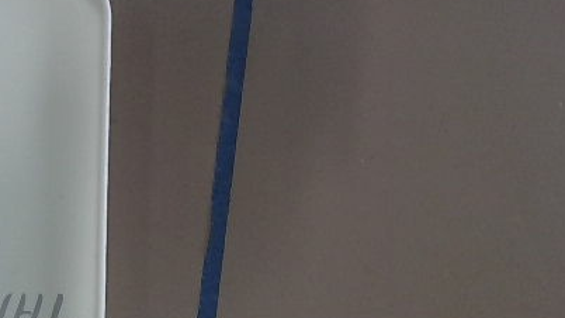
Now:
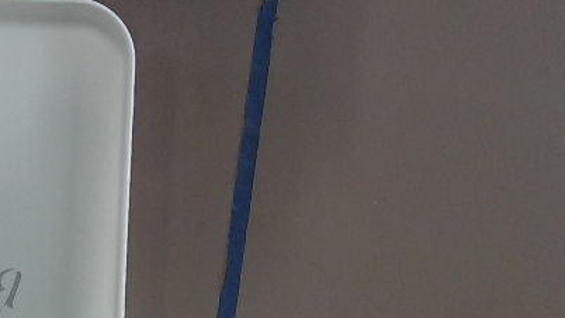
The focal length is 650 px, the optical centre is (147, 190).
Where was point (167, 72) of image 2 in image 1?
[145, 29]
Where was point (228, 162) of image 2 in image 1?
[210, 122]
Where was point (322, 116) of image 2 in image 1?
[306, 72]
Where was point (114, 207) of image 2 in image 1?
[93, 171]
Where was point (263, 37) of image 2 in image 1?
out of view
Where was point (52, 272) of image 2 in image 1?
[31, 238]
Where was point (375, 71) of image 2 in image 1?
[361, 24]
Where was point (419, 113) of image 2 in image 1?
[406, 67]
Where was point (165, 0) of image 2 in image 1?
out of view
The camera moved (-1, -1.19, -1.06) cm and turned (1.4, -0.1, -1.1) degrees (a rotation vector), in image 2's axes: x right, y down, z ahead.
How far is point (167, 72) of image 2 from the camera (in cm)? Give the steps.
Same point in image 1: (145, 29)
Lens distortion: small
With the camera's turn undone = (145, 29) rotated by (-1.4, 0.1, 1.1) degrees = (149, 46)
Parallax in y = 46 − 72 = -26 px
Pixels from centre = 46 − 190 = -144 px
Depth = (focal length × move down − pixels from centre × move ahead) ÷ parallax = (650 × (-1.19) − (-144) × (-1.06)) ÷ (-26) = (-773.5 − 152.64) ÷ (-26) = -926.14 ÷ (-26) = 35.6 cm
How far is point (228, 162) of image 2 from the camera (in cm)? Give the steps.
Same point in image 1: (210, 122)
Lens distortion: small
With the camera's turn undone = (210, 122) rotated by (-1.4, 0.1, 1.1) degrees = (212, 139)
Parallax in y = 139 − 162 = -23 px
Pixels from centre = 139 − 190 = -51 px
Depth = (focal length × move down − pixels from centre × move ahead) ÷ parallax = (650 × (-1.19) − (-51) × (-1.06)) ÷ (-23) = (-773.5 − 54.06) ÷ (-23) = -827.56 ÷ (-23) = 36.0 cm
